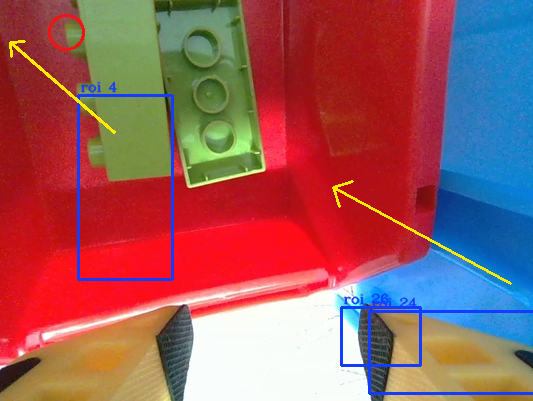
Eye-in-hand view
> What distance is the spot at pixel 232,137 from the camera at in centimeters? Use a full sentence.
The spot at pixel 232,137 appears at a camera distance of 12.5 centimeters.
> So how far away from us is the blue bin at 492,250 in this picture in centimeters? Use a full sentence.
From where the picture was taken, the blue bin at 492,250 is about 9.0 centimeters away.
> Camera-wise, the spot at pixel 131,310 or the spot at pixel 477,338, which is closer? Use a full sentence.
Of the spot at pixel 131,310 and the spot at pixel 477,338, the shallower in depth is the spot at pixel 477,338.
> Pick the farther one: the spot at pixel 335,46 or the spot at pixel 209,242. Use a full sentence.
Of the spot at pixel 335,46 and the spot at pixel 209,242, the one with the larger depth is the spot at pixel 209,242.
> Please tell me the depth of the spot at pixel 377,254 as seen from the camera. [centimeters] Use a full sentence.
The z-distance from the camera to the spot at pixel 377,254 is 9.4 centimeters.
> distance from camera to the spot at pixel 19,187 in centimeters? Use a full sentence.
The photo places the spot at pixel 19,187 at a depth of 10.1 centimeters.
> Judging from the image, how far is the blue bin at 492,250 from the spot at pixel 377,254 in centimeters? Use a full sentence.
As the crow flies, the blue bin at 492,250 to the spot at pixel 377,254 is 3.1 centimeters.
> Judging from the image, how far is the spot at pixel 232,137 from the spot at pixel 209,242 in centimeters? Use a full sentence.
The distance from the spot at pixel 232,137 to the spot at pixel 209,242 is 4.3 centimeters.
